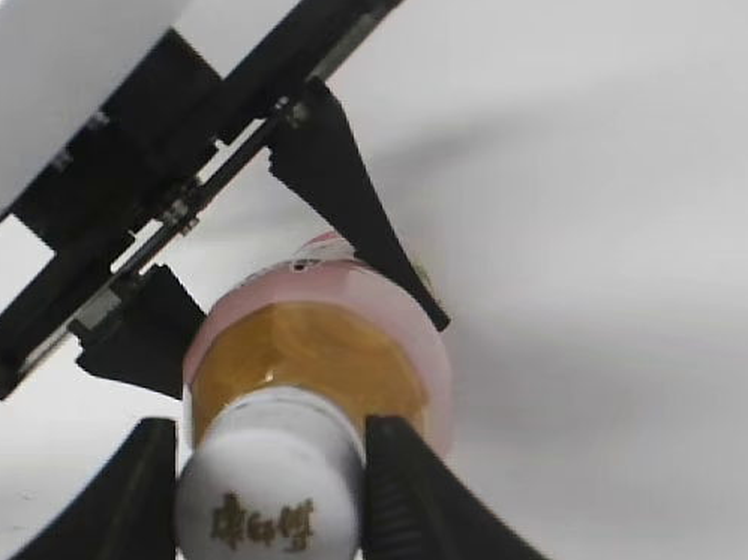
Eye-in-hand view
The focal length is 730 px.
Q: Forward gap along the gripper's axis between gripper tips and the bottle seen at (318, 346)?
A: About 0.8 inches along the axis.
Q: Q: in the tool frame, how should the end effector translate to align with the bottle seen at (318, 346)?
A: The move is 0.3 inches right and 0.5 inches up.
